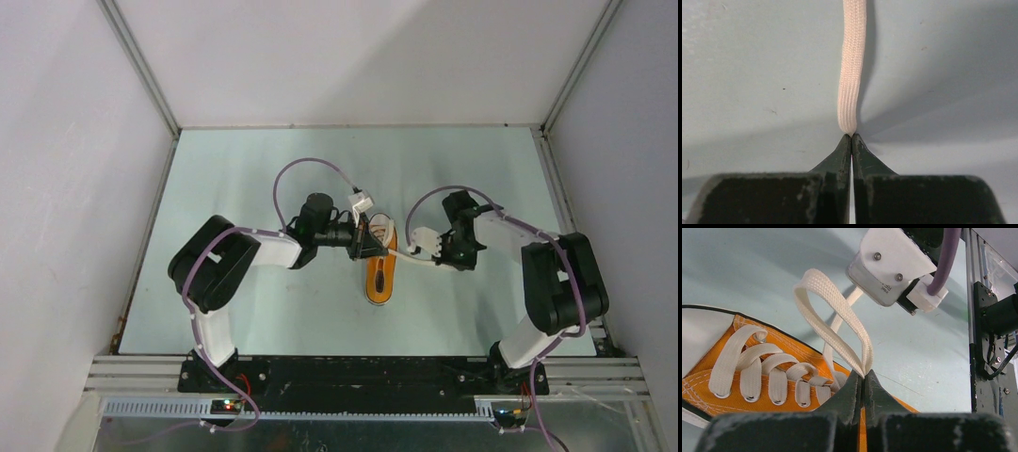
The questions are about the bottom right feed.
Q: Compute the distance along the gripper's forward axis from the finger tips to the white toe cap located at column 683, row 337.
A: 0.8 centimetres
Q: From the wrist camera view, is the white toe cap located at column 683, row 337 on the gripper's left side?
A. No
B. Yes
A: B. Yes
